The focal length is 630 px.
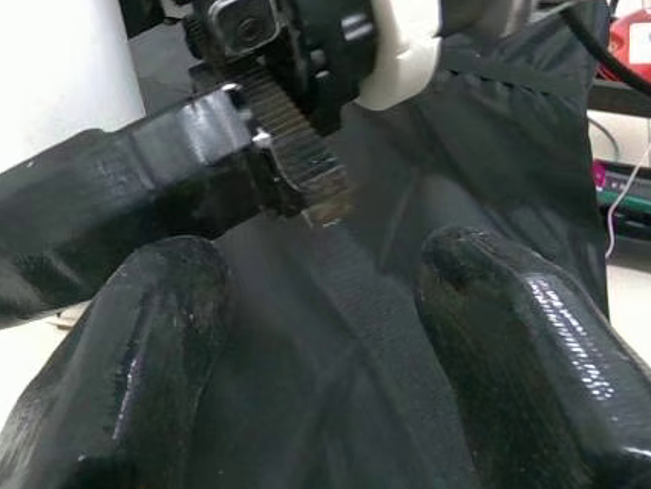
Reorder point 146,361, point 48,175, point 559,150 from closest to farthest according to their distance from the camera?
point 146,361 → point 48,175 → point 559,150

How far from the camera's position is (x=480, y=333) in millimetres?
79

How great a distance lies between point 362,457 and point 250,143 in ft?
0.374

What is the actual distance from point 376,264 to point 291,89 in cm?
11.9

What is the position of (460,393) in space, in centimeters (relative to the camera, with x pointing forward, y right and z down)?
(9.1, 1.9, 2.1)

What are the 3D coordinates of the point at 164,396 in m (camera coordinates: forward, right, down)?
(0.065, -0.017, 0.016)

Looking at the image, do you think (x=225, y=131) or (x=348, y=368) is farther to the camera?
(x=348, y=368)

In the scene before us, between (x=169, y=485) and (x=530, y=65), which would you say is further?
(x=530, y=65)

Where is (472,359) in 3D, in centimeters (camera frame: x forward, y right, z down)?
(8.3, 1.9, 1.5)

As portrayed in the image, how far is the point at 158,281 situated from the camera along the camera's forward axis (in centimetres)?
7.4

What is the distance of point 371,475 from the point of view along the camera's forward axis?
0.577ft

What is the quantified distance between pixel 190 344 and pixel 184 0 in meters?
0.064

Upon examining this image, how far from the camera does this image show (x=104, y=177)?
0.301ft

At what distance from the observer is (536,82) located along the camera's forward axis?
297 mm

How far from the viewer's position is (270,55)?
11.7 centimetres

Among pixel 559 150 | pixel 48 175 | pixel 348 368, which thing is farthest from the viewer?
pixel 559 150

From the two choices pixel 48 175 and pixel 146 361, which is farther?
pixel 48 175

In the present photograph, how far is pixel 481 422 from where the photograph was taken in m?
0.080

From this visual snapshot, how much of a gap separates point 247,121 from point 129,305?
42 mm

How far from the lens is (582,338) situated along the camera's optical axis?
0.067 meters

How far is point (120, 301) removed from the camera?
0.069m

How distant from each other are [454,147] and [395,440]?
0.132 metres
